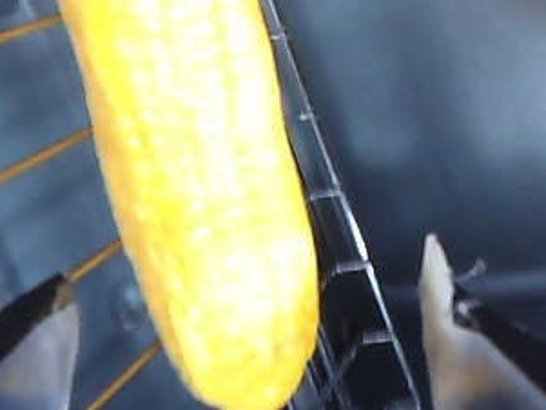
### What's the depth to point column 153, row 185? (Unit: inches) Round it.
5 inches

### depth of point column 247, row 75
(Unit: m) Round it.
0.13 metres

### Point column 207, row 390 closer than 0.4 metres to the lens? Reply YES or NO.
YES

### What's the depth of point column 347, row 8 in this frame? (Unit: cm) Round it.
27 centimetres

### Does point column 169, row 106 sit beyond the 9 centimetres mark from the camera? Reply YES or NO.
YES

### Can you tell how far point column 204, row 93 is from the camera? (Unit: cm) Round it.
13 centimetres

